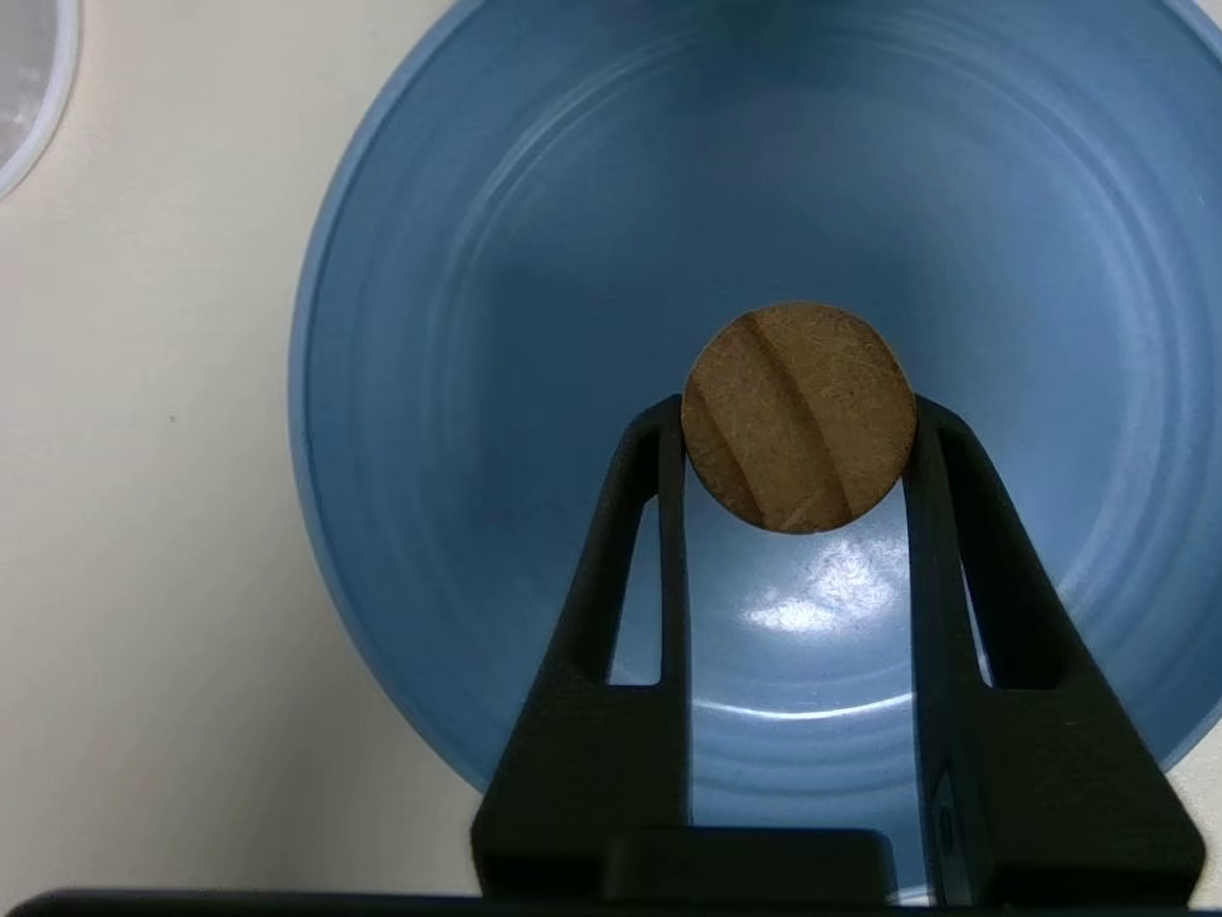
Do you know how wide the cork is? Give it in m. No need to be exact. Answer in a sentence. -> Width-wise, the cork comes in at 0.03 m.
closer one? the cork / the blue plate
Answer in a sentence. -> Comparing the cork and the blue plate, the smaller distance from the camera belongs to the cork.
